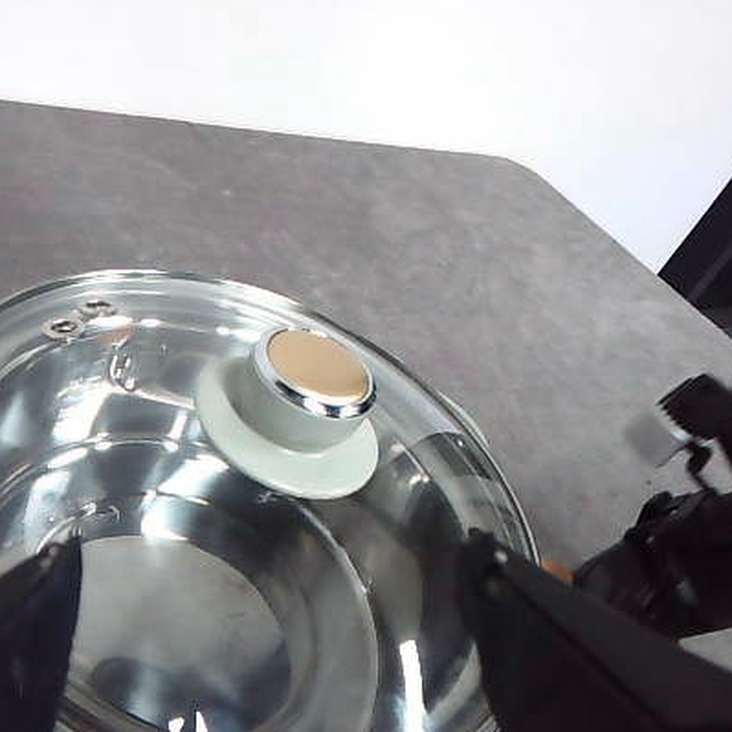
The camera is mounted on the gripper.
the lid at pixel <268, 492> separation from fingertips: 15.8 cm
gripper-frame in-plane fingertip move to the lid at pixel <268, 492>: 0.1 cm to the left; 6.3 cm down
